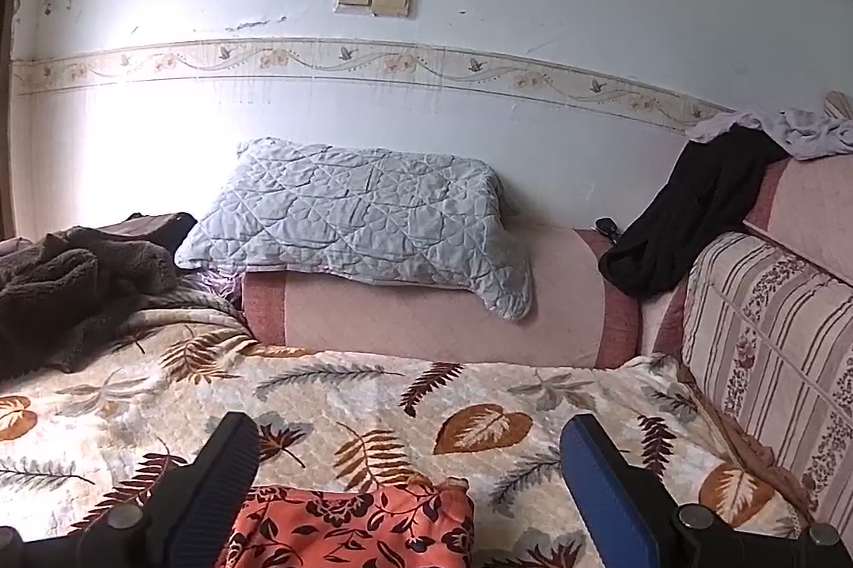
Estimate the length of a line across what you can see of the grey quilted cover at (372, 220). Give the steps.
Real size ≈ 58.0 cm
Opposite edges: (219, 196), (520, 244)
Size in the image = √((520 − 219)² + (244 − 196)²) = 305 px
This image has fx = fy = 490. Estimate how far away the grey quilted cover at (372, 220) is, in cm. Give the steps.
Depth = focal length × real size / size in the image = 490 × 58.0 / 305 = 93.2 cm
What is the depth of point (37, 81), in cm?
103.0
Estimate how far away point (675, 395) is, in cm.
81.4
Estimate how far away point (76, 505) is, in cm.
42.3
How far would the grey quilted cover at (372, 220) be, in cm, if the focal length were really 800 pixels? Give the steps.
Depth = focal length × real size / size in the image = 800 × 58.0 / 305 = 152.1 cm
